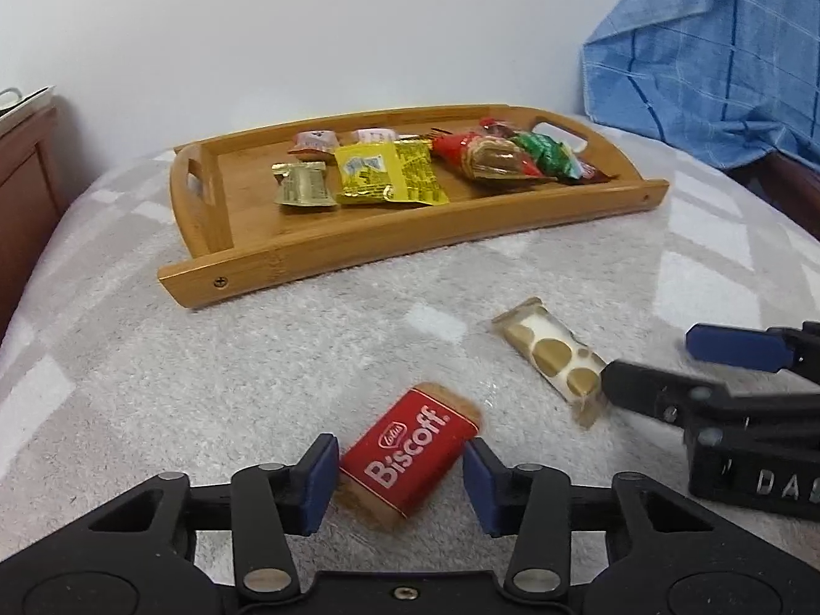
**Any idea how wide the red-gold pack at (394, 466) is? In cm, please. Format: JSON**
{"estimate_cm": 3.3}

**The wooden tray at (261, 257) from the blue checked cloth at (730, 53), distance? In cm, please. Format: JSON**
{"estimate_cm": 87.8}

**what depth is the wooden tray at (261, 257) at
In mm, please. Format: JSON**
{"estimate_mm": 229}

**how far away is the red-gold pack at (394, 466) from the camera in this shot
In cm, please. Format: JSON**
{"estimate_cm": 16.4}

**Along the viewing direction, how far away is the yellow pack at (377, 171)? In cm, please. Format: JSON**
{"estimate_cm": 31.6}

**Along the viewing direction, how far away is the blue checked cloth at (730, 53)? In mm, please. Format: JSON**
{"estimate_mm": 557}

